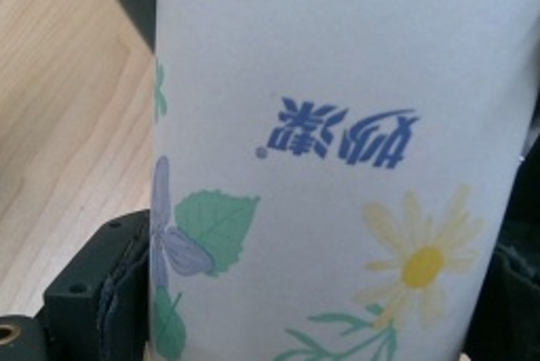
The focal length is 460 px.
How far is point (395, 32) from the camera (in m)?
0.049
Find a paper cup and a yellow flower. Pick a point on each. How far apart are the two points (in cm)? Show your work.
Paper cup: at (344, 93), depth ≈ 5.2 cm
Yellow flower: at (427, 248), depth ≈ 6.1 cm
Gap in the image plane ≈ 2.2 cm
Depth gap = 6.1 - 5.2 = 0.9 cm
Distance = sqrt(gap in the image plane^2 + depth gap^2) = sqrt(2.2^2 + 0.9^2) = 2.4 cm
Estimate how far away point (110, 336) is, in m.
0.073
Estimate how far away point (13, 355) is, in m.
0.062
